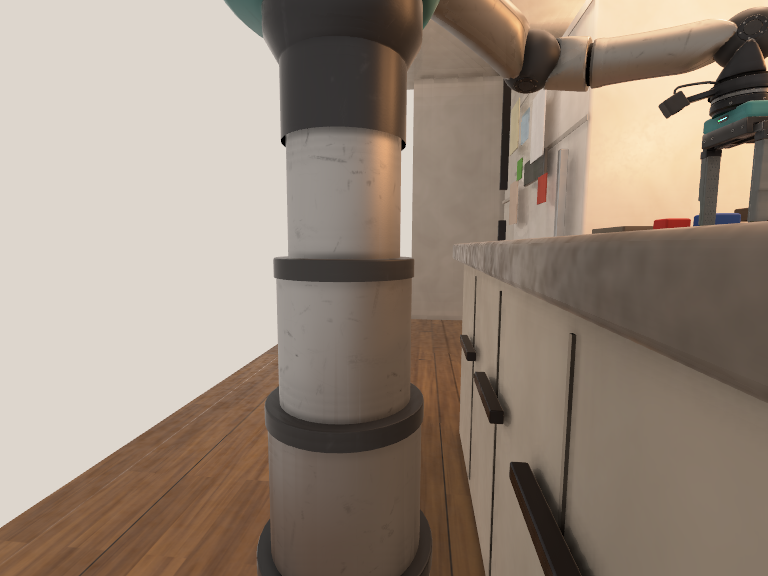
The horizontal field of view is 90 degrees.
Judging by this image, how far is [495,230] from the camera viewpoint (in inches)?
183.50

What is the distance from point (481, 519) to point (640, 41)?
1209mm

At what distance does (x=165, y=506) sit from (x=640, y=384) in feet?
5.24

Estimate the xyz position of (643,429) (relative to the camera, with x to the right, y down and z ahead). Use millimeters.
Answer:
(214, 117, 316)

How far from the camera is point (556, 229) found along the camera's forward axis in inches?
87.79

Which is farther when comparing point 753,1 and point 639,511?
point 753,1

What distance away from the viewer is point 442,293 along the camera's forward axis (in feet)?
15.79

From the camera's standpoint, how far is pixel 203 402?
226.6cm

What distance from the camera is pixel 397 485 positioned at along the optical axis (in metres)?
0.30

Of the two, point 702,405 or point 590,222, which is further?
point 590,222

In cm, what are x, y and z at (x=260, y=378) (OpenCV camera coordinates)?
(-86.2, 63.2, 267.9)

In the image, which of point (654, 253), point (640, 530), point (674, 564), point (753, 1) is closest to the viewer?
point (654, 253)

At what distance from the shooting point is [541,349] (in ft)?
1.95

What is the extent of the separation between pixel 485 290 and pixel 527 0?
3154 mm

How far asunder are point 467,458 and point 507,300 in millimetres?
949

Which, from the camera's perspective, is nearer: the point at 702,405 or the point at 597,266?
the point at 702,405

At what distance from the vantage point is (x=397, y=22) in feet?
0.89

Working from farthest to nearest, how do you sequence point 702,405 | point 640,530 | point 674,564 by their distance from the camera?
1. point 640,530
2. point 674,564
3. point 702,405

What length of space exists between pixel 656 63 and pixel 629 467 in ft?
1.78

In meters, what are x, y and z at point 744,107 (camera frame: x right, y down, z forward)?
(0.453, -0.227, 0.482)

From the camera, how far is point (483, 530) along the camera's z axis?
1.11m

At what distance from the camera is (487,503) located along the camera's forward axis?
1052 mm

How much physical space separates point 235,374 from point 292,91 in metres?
2.78
